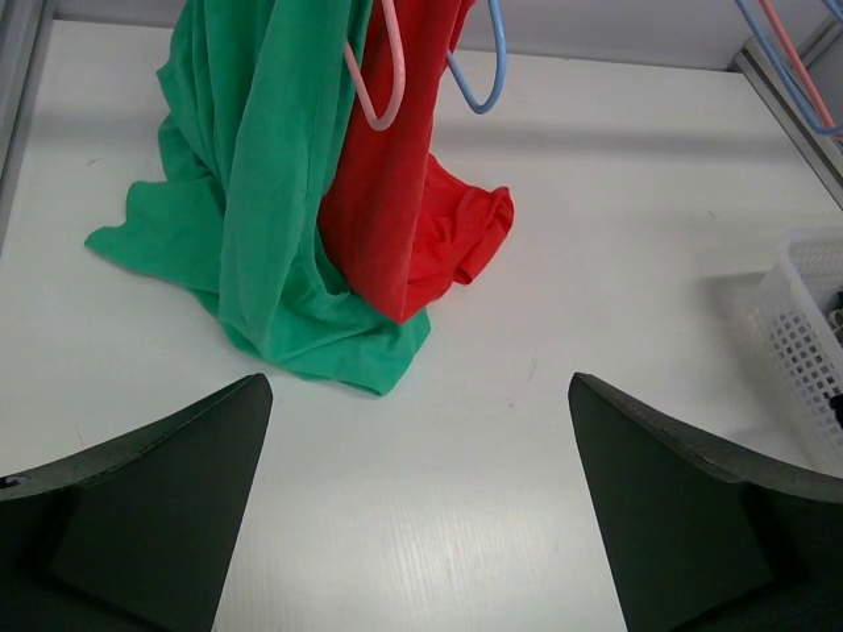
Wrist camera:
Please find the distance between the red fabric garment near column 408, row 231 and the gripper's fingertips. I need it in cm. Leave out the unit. 18.9
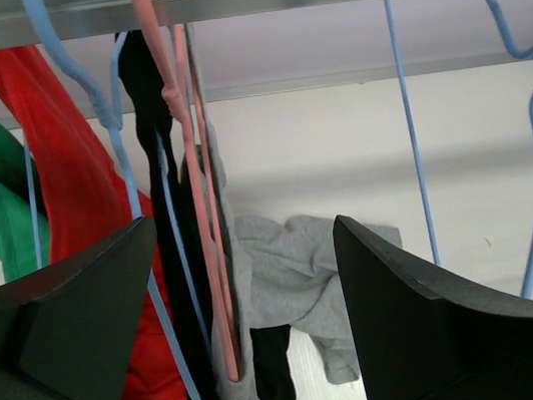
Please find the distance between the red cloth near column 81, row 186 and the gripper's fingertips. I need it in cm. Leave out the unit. 24.6
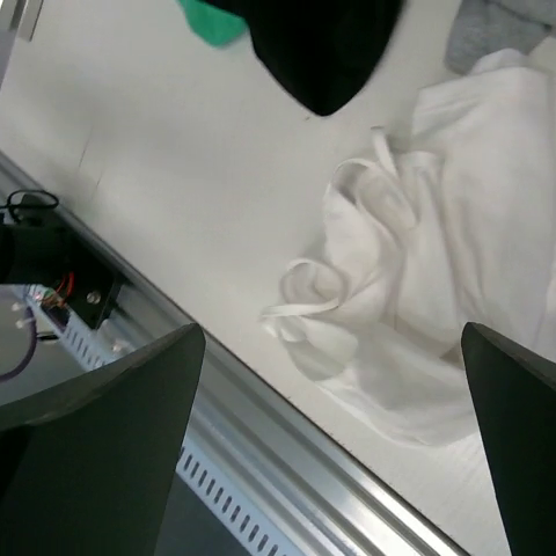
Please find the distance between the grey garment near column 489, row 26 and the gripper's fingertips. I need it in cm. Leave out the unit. 24.2
